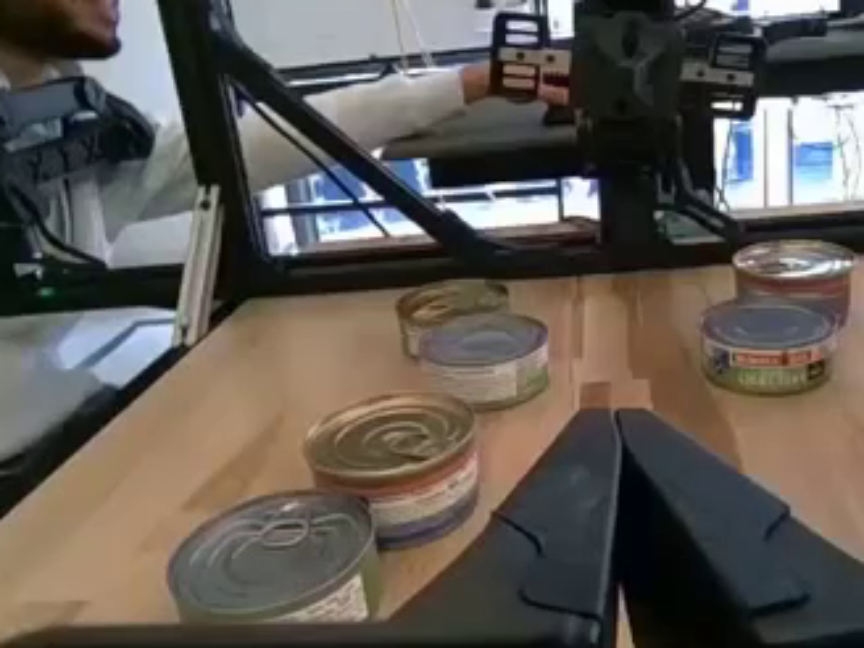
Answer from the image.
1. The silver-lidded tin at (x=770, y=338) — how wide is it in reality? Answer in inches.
about 2.9 inches
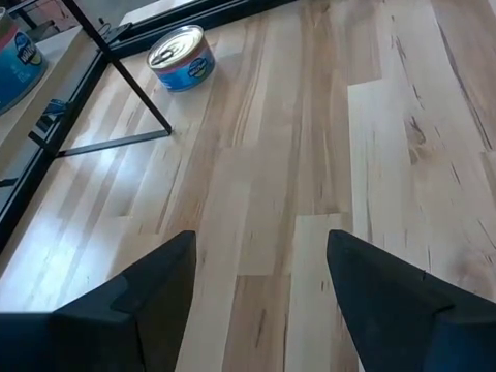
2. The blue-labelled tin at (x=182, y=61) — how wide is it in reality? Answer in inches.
about 3.0 inches
